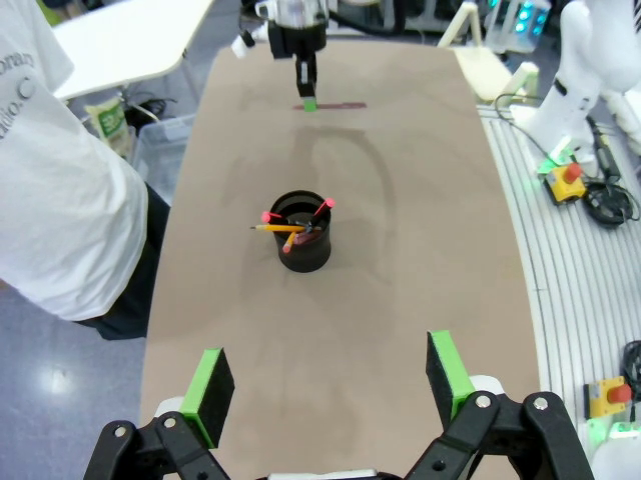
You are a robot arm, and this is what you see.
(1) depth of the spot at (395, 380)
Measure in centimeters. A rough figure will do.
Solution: 48 centimeters
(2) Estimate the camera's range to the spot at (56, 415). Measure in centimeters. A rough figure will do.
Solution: 125 centimeters
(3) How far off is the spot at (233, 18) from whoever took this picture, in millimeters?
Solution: 2491 millimeters
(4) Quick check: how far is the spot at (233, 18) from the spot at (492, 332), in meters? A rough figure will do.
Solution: 2.99 meters
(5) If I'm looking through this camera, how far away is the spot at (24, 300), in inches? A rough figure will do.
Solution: 59 inches
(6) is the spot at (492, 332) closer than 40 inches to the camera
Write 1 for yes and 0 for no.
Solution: 1
